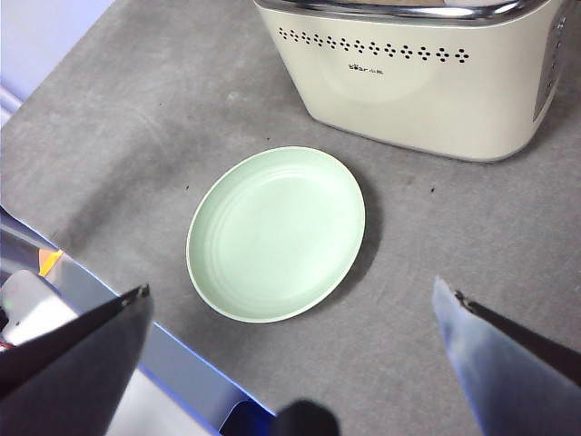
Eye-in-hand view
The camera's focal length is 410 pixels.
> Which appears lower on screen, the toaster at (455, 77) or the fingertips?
In the photo, the fingertips appear lower than the toaster at (455, 77).
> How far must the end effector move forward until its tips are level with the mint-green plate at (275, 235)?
The approach depth from the fingertips to the mint-green plate at (275, 235) is about 11.3 inches.
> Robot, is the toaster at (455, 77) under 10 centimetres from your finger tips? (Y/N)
N.
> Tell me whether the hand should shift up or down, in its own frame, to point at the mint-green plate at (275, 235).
For pointing at the mint-green plate at (275, 235), the required vertical shift in gripper coordinates is down.
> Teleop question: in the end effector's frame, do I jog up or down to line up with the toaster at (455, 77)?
In the gripper's own frame, pointing straight at the toaster at (455, 77) requires the gripper to move up.
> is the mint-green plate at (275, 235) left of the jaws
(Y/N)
Y.
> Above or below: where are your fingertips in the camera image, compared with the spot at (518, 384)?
The fingertips appear above the spot at (518, 384) in the camera image.
